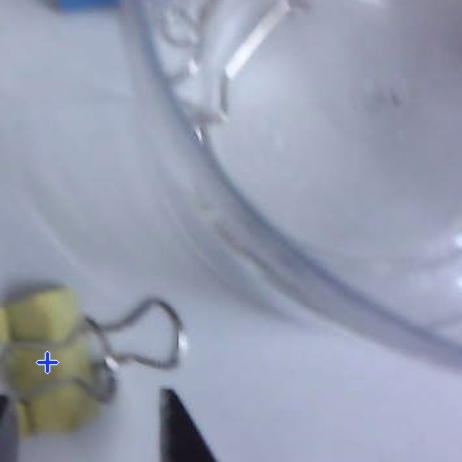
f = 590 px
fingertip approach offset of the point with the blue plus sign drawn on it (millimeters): 23
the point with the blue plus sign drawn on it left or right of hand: left
